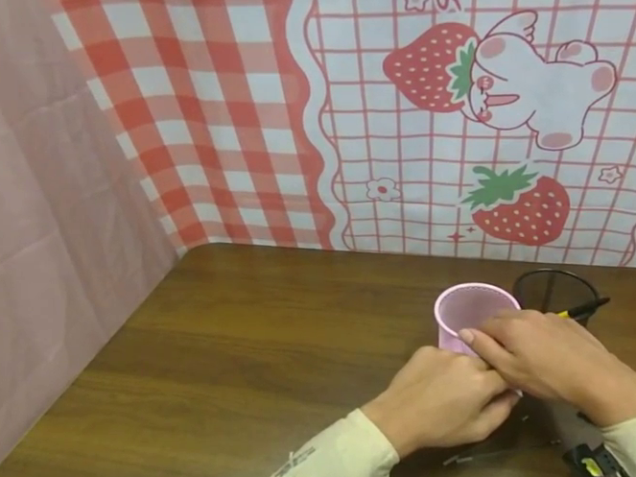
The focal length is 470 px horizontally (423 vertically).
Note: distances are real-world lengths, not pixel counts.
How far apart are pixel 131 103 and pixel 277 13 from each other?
0.781 ft

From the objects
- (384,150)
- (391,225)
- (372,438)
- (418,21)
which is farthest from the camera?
(391,225)

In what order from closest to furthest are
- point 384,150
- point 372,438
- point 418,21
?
point 372,438 → point 418,21 → point 384,150

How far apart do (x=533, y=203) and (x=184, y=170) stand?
495 millimetres

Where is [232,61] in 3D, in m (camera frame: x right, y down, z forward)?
(-0.094, -0.220, 0.540)

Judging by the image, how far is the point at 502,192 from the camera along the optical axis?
0.589 m

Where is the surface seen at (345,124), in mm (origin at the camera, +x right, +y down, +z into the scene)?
(34, -154, 568)

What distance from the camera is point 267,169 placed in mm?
656

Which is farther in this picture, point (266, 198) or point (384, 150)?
point (266, 198)

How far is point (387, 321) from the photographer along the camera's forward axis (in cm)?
61.0

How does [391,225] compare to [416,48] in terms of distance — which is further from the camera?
[391,225]

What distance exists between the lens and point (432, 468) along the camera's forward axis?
0.445 metres

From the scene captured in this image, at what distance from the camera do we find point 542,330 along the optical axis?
0.383 metres

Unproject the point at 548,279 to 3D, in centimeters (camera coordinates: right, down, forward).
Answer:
(27.2, 5.4, 51.8)

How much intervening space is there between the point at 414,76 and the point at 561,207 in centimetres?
27.6

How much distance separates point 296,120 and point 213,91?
10.7 centimetres

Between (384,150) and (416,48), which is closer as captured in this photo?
(416,48)

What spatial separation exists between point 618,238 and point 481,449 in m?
0.369

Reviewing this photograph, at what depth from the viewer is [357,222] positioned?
694 mm

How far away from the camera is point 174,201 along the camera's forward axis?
73.6 centimetres

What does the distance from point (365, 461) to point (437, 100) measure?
1.362 ft

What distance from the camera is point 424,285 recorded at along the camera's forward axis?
2.187 ft

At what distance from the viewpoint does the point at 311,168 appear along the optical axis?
62.9cm
